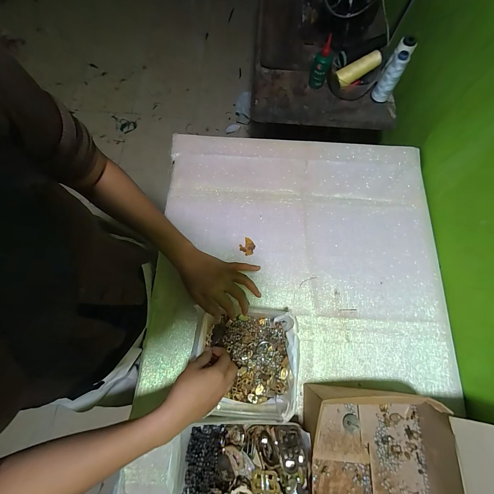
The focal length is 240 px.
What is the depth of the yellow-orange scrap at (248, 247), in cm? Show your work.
Opposite edges: (240, 244), (251, 254)
Physical span ≈ 3.5 cm
Span in pixels = √((251 − 240)² + (254 − 244)²) = 15 px
Distance = focal length × physical span ÷ span in pixels = 240 × 3.5 ÷ 15 = 56.0 cm
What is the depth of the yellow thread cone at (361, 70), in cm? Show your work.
Opposite edges: (337, 80), (381, 56)
Physical span ≈ 12.8 cm
Span in pixels = √((381 − 337)² + (80 − 56)²) = 50 px
Distance = focal length × physical span ÷ span in pixels = 240 × 12.8 ÷ 50 = 61.4 cm
